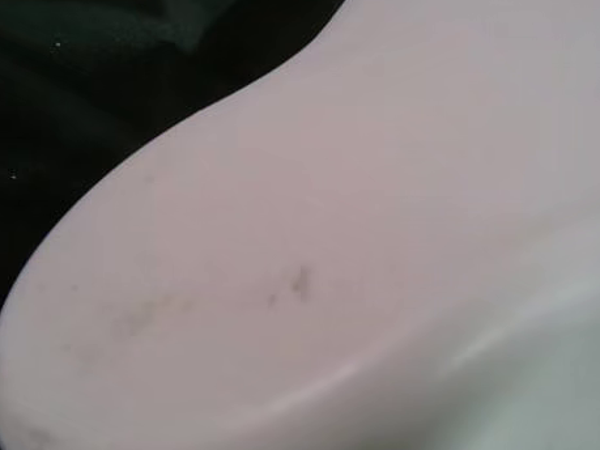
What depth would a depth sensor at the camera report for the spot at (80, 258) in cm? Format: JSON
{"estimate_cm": 6.5}
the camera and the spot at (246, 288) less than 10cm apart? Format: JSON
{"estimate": true}
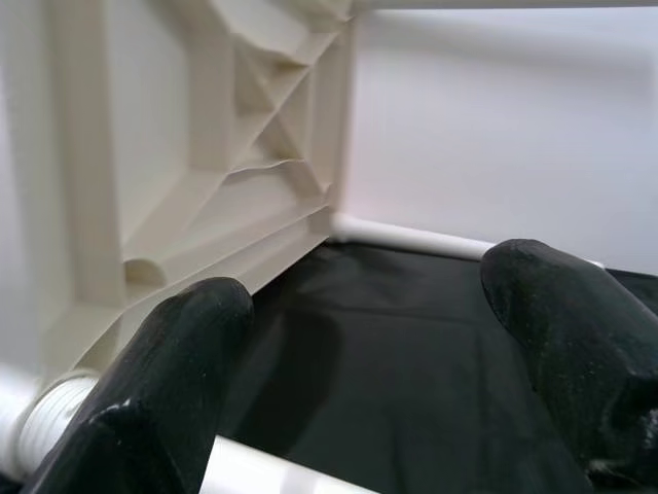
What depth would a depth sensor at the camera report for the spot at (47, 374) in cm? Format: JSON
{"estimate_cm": 19.3}
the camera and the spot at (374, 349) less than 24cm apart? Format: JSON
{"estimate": false}
